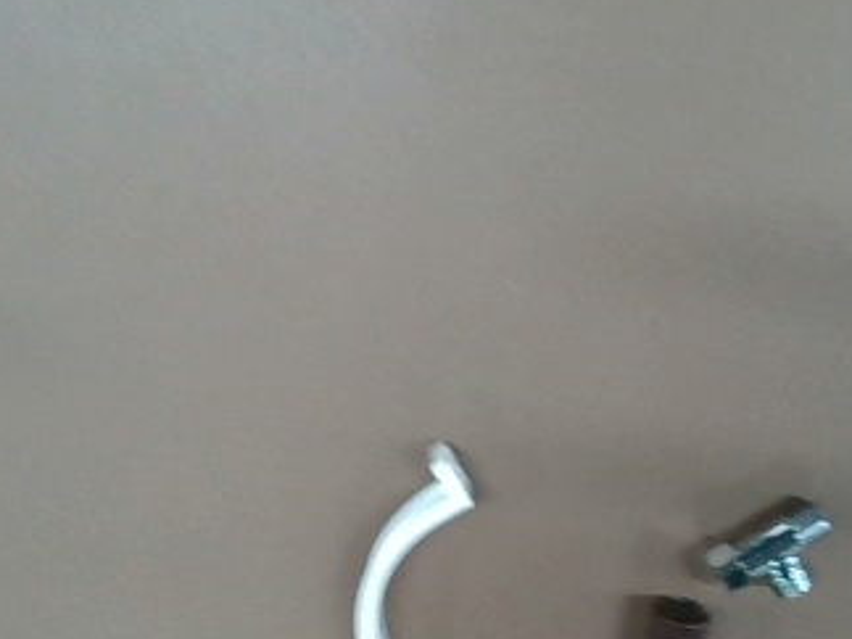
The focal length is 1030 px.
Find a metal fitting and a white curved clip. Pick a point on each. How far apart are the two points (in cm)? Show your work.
Metal fitting: at (763, 553), depth ≈ 49.5 cm
White curved clip: at (447, 500), depth ≈ 49.3 cm
Offset across the image ≈ 15.5 cm
Depth offset = 49.5 − 49.3 = 0.2 cm
Straight-line distance = √(offset across the image² + depth offset²) = √(15.5² + 0.2²) = 15.5 cm
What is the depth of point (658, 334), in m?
0.480
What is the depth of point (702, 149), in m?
0.453
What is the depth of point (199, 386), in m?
0.494
